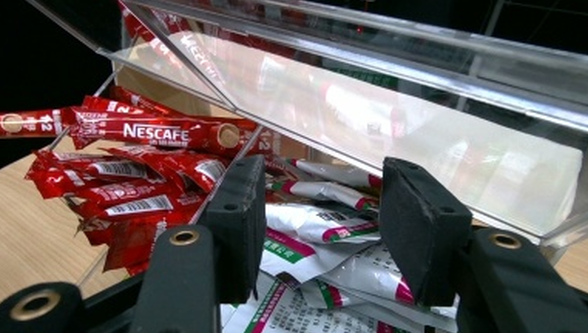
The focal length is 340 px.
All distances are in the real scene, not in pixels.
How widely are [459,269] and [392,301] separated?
0.073m

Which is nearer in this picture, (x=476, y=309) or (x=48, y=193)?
(x=476, y=309)

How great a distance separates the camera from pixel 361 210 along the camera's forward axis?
15.1 cm

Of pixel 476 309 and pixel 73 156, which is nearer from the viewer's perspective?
pixel 476 309

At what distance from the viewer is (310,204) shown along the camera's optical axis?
16.3 centimetres

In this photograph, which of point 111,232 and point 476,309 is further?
point 111,232

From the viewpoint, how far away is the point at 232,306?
0.143m

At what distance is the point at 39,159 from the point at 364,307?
0.208m

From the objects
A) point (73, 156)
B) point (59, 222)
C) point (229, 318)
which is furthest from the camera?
point (59, 222)

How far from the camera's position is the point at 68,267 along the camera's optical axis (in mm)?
393

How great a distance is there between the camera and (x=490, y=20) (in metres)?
1.467

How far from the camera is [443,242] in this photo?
0.071 metres

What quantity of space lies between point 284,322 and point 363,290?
36 mm

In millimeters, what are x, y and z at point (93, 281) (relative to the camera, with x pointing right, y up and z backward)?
(-224, -129, -372)

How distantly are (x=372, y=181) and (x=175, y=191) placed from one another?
10.4cm

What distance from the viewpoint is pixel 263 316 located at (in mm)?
138

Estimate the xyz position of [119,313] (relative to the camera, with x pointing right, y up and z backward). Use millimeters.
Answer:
(-34, -29, -65)

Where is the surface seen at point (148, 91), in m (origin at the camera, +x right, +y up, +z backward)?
(-0.098, 0.051, -0.229)

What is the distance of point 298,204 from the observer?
0.162 m

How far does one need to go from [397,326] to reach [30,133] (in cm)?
30.5

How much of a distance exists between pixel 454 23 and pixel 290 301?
5.207 feet

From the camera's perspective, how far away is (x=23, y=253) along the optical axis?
1.342ft

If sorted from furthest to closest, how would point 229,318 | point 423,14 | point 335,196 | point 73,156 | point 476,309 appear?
point 423,14
point 73,156
point 335,196
point 229,318
point 476,309
